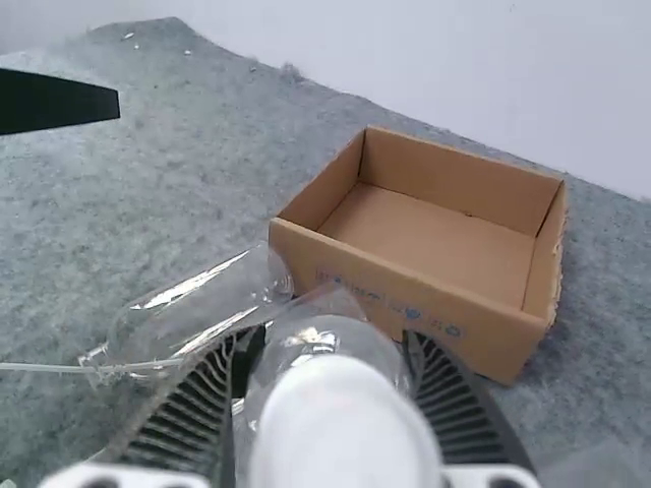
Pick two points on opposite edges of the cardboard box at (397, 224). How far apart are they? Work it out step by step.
Real size ≈ 16.6 cm
Opposite edges: (306, 187), (559, 292)
Apparent size = √((559 - 306)² + (292 - 187)²) = 274 px
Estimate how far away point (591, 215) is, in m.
0.392
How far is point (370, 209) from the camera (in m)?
0.368
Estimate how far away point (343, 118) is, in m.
0.491
